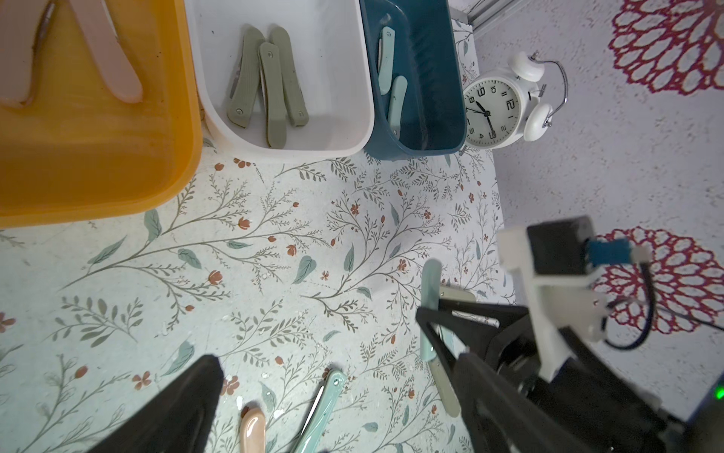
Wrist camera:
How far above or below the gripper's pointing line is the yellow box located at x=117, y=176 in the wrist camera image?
29 mm up
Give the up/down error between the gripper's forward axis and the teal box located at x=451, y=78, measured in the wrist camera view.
101 mm up
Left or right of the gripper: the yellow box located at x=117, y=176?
left
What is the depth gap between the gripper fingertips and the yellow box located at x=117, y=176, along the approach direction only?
134 mm
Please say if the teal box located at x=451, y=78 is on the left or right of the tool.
right
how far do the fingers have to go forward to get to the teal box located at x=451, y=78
373 mm
